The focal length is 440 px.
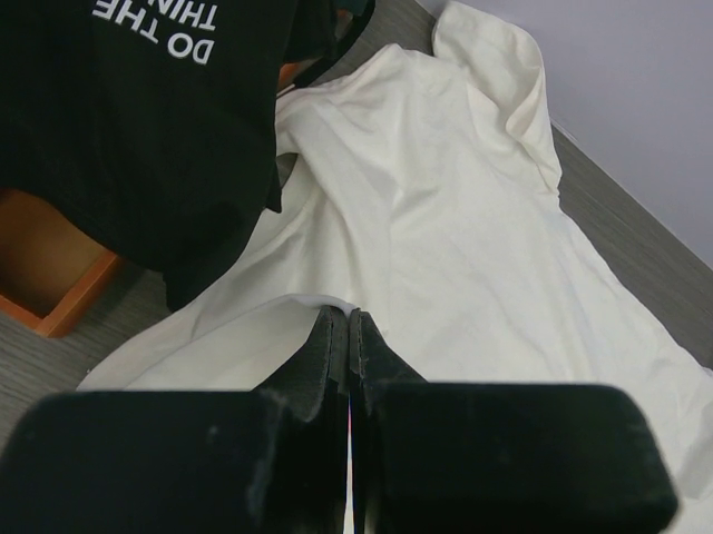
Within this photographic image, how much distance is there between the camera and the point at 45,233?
0.865 ft

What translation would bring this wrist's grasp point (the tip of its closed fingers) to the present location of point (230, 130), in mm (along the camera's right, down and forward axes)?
(-64, -92, 81)

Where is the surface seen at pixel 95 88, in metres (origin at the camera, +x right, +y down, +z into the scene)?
(-0.125, -0.086, 0.206)

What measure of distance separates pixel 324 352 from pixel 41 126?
184mm

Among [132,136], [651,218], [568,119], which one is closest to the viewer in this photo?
[132,136]

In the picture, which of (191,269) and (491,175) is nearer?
(191,269)

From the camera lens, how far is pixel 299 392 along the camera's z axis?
0.081 meters

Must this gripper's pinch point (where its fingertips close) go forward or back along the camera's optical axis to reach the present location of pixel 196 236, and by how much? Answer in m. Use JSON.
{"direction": "forward", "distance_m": 0.085}

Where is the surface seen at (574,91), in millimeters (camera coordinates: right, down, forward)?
(211, -173, 422)

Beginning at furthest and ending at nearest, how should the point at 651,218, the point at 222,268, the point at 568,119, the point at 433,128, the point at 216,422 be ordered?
the point at 651,218 > the point at 568,119 > the point at 433,128 > the point at 222,268 > the point at 216,422

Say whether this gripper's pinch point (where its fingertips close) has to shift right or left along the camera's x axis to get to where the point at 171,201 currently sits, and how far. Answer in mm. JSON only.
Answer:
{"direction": "left", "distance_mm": 92}

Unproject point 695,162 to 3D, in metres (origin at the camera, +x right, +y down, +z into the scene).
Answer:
(0.335, -0.106, 0.428)

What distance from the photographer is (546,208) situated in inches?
17.12

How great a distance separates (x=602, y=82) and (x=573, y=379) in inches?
11.06

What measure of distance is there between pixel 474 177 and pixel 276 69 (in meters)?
0.226

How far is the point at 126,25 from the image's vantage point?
204mm

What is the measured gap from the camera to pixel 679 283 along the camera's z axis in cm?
51.3

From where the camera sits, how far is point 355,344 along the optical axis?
11.1cm

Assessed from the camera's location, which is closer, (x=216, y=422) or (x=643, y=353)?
(x=216, y=422)

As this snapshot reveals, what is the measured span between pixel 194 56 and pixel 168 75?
1.7 centimetres

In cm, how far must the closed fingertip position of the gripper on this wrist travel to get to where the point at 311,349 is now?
4.4

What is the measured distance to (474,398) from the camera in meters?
0.034

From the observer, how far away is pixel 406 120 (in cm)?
36.9

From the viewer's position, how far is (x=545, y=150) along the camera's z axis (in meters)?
0.416

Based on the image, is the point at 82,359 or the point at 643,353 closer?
the point at 82,359

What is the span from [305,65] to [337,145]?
77 millimetres

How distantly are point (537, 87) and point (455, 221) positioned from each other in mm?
143
